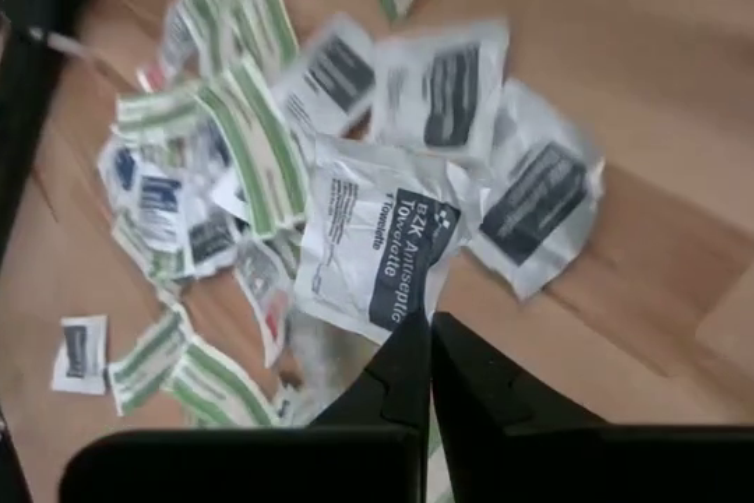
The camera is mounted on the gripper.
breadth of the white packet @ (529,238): 31 mm
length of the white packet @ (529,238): 58 mm
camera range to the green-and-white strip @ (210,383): 222 mm
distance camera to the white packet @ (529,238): 141 mm
